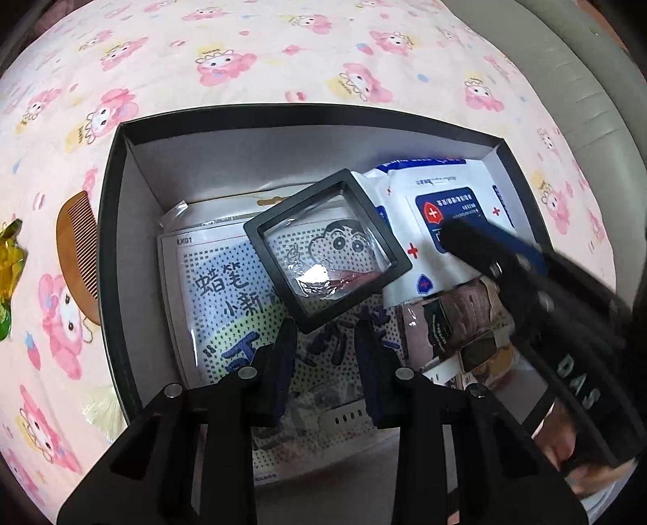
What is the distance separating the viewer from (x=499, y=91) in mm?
325

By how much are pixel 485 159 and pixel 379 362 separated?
0.281m

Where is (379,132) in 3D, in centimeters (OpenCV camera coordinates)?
(4.5, -10.4, 17.2)

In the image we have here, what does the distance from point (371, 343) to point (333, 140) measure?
146 millimetres

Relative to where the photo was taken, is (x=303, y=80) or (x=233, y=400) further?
(x=303, y=80)

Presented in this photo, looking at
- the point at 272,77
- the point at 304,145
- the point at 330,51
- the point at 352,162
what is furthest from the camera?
the point at 330,51

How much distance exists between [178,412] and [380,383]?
2.61 inches

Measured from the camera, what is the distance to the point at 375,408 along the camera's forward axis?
0.069 m

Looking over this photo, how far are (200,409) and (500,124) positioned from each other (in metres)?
0.518

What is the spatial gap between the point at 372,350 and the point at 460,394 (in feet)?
0.131

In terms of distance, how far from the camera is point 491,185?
22.5cm

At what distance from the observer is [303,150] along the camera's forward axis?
175 millimetres

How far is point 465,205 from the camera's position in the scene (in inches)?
7.98

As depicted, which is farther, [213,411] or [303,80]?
[303,80]

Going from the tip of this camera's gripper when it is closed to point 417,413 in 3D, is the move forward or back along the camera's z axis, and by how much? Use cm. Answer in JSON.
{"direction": "back", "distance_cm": 7.1}

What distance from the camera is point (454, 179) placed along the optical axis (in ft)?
0.690

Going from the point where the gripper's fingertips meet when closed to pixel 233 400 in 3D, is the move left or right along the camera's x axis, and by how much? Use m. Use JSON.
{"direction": "left", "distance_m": 0.027}

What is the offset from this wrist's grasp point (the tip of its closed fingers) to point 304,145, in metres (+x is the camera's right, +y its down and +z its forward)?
(-0.012, -0.123, 0.039)

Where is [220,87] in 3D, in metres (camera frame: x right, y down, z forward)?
(-0.117, -0.205, 0.216)

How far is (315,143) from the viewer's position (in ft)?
0.558

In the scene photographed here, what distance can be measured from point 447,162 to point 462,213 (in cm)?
6.1

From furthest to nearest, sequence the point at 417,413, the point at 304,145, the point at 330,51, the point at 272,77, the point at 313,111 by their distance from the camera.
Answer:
the point at 330,51 → the point at 272,77 → the point at 304,145 → the point at 313,111 → the point at 417,413

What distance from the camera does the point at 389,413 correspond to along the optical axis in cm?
6.4

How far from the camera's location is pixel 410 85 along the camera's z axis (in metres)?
0.304

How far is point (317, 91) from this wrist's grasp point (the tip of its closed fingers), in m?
0.281

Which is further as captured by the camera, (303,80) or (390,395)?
(303,80)

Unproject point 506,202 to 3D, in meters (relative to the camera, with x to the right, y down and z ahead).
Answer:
(0.213, -0.072, 0.223)
